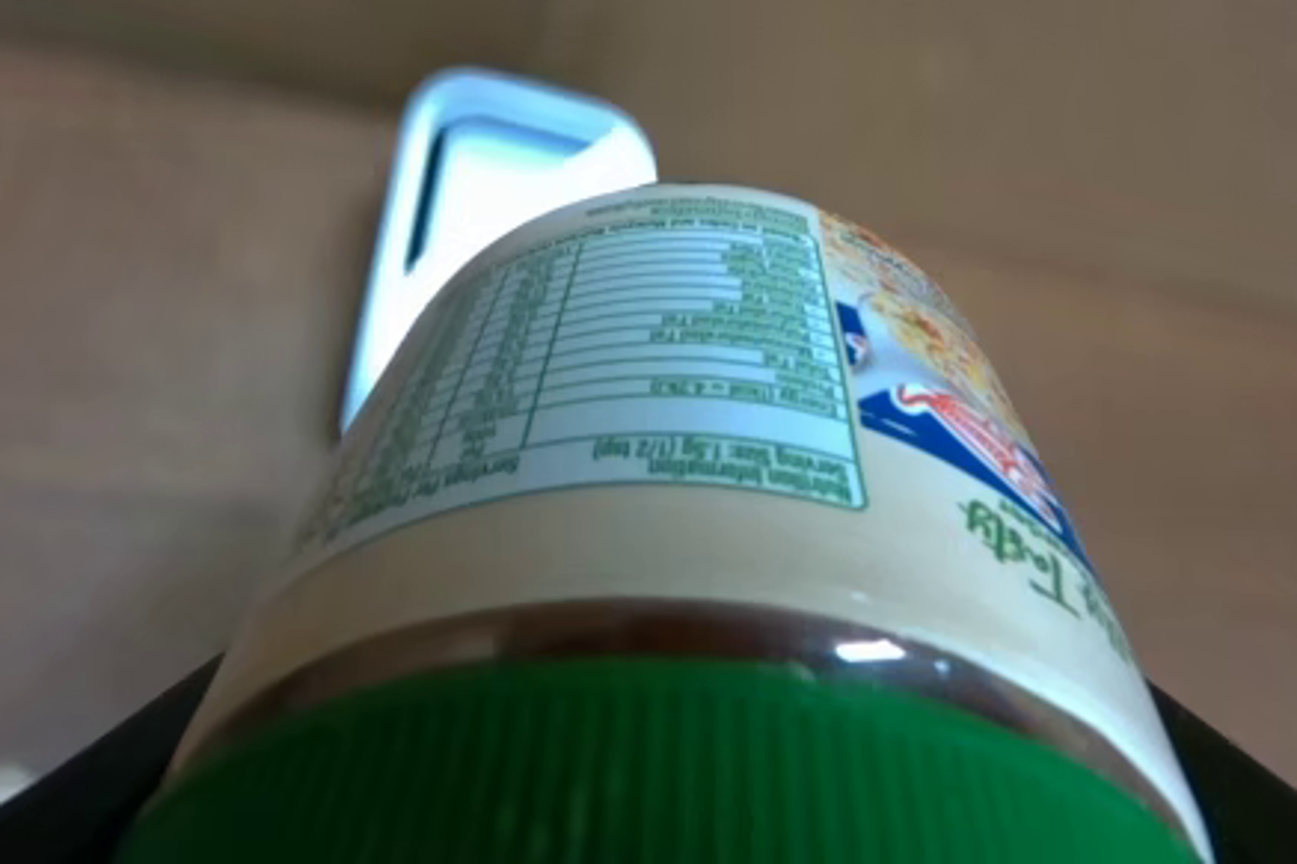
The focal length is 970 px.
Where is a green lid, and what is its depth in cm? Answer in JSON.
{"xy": [690, 761], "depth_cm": 4.6}
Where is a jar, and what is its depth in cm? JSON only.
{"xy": [681, 616], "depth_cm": 5.2}
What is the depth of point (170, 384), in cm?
34.7
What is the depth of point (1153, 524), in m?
0.477
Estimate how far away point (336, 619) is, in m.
0.061
